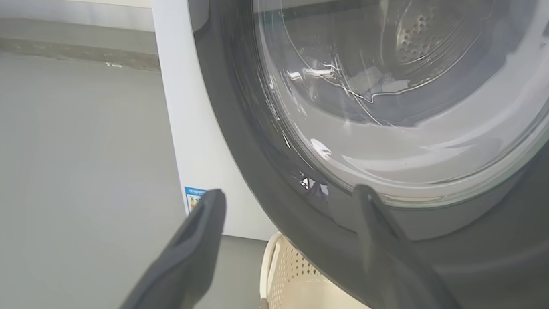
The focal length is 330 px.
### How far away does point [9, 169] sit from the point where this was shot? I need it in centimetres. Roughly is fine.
81 cm

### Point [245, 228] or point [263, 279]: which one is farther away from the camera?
point [245, 228]

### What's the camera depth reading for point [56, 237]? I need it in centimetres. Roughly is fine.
66 cm

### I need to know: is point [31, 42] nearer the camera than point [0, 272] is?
no

